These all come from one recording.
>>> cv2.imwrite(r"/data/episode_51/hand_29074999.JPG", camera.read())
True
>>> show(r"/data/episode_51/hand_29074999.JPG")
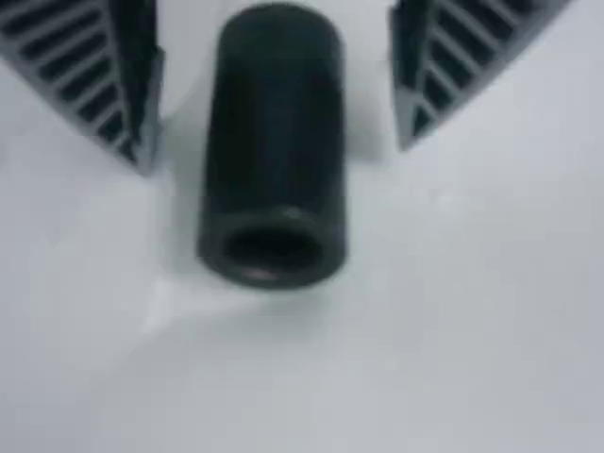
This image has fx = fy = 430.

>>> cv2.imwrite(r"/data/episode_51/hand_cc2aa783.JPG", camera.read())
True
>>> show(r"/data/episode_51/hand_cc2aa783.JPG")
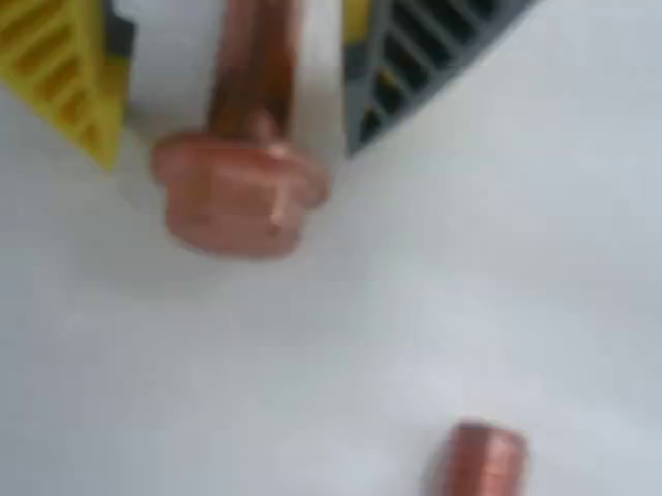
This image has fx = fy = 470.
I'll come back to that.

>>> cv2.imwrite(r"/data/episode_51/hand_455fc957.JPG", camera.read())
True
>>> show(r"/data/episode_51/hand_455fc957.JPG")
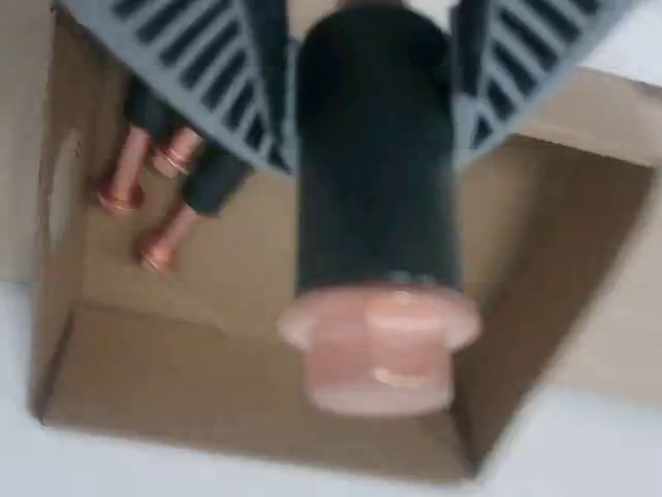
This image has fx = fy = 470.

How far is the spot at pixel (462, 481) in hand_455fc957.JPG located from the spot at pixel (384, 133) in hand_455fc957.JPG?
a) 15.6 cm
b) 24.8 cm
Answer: b
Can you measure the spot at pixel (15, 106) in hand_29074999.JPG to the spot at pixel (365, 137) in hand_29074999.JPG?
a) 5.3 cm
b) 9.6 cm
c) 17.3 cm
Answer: b
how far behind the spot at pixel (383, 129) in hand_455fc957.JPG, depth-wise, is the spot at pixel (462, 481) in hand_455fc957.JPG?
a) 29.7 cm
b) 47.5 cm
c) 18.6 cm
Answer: c
